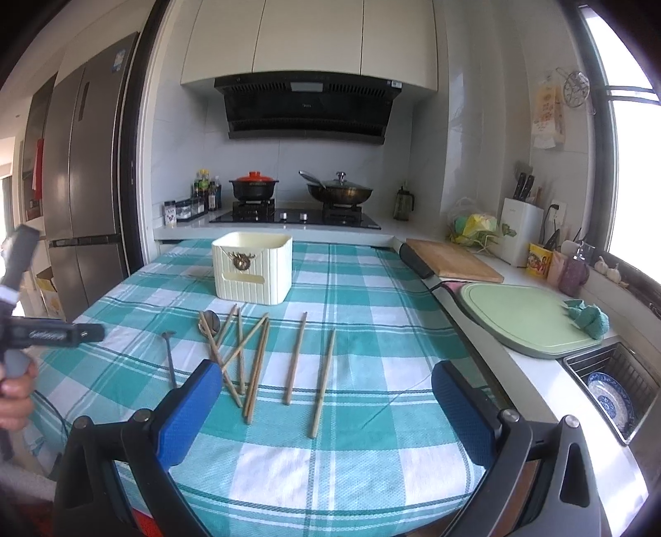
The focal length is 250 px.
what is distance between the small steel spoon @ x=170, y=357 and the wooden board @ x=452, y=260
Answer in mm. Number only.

717

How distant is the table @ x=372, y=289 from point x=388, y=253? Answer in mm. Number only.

347

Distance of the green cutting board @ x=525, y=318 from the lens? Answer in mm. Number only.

385

